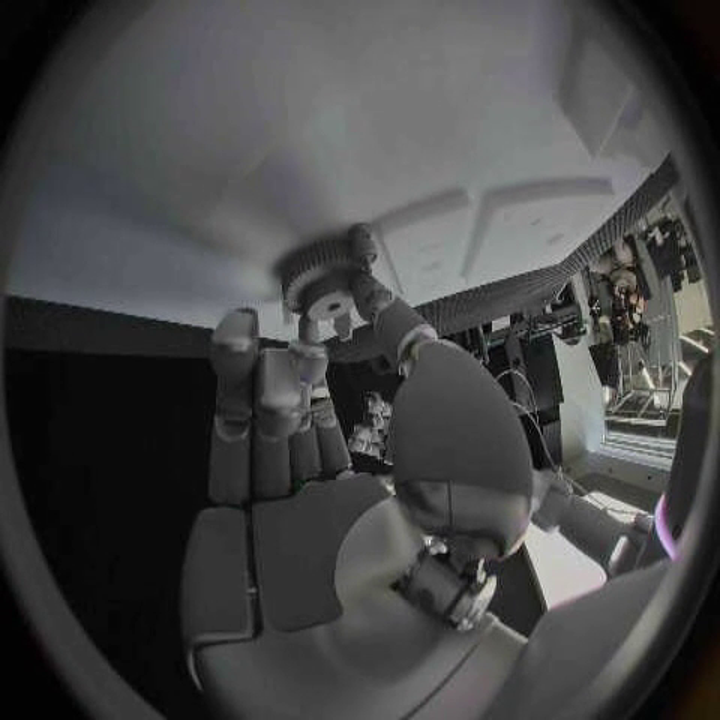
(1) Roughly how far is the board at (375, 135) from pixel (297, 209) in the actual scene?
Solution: About 42 millimetres, straight-line.
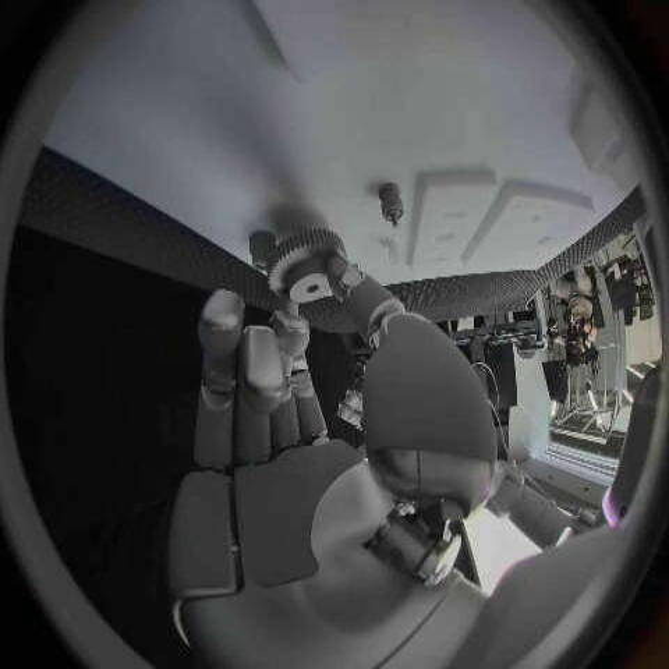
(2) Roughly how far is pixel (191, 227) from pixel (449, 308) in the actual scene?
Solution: About 496 millimetres, straight-line.
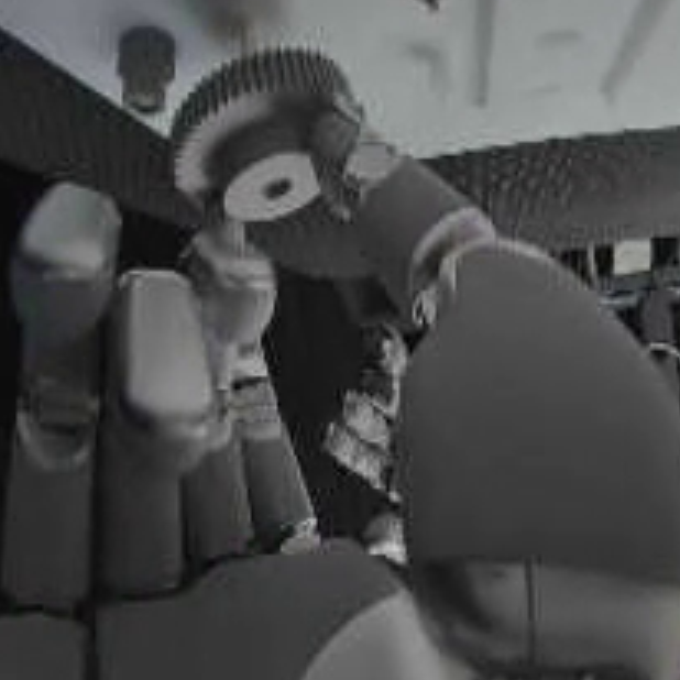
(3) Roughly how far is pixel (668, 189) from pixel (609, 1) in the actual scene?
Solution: About 302 millimetres, straight-line.
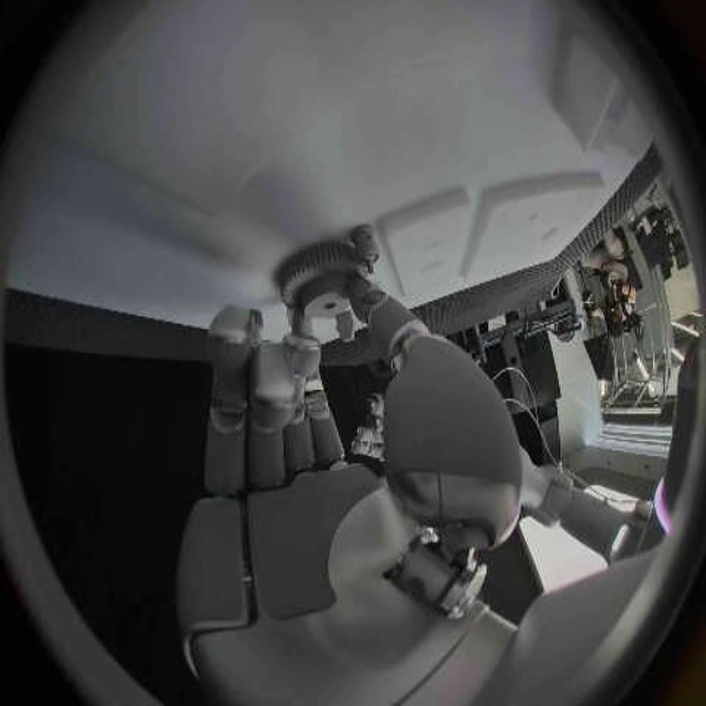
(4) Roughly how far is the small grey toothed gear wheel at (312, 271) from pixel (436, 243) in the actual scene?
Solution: About 79 millimetres, straight-line.
